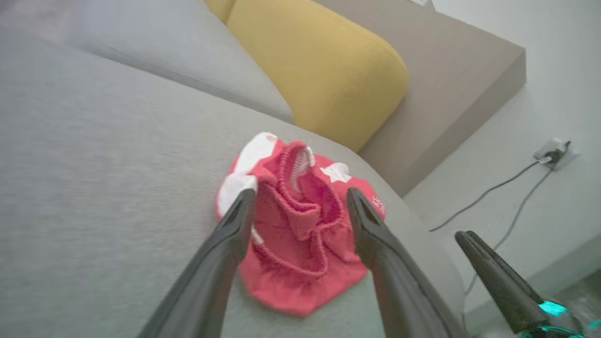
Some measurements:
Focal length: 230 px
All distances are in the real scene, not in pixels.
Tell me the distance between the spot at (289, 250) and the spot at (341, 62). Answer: Around 68.4cm.
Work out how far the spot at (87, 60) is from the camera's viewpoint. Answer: About 26.3cm.
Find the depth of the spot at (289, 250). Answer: The depth is 20.6cm.
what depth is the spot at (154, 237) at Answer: Close to 16.0cm.
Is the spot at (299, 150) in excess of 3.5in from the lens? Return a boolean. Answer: True
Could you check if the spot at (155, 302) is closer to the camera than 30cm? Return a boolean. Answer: True
